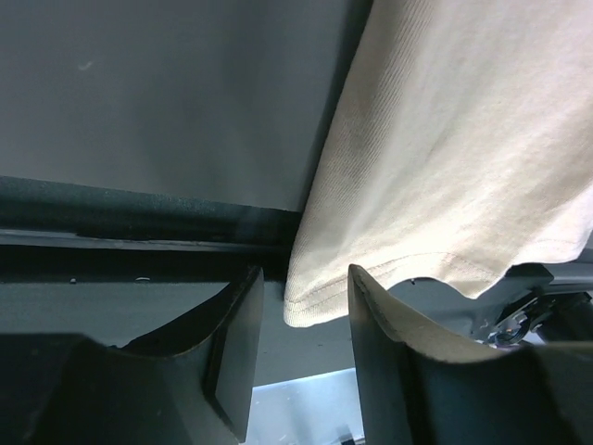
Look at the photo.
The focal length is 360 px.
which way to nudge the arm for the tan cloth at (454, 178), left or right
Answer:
right
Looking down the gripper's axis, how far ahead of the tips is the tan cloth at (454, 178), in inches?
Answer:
approximately 1.0 inches
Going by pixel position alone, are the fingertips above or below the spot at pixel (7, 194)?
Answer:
below
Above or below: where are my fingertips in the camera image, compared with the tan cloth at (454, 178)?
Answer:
below
